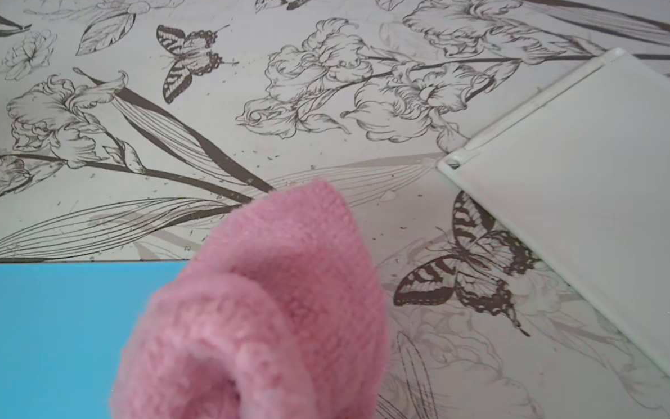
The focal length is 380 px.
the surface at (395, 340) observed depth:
21.1 cm.
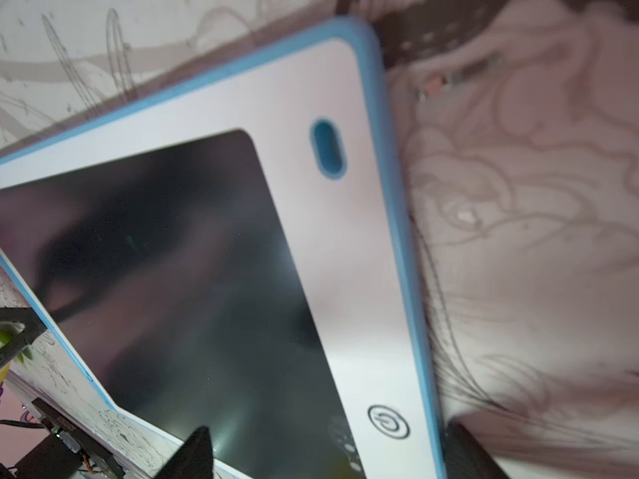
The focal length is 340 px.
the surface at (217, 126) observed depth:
8.0 cm.
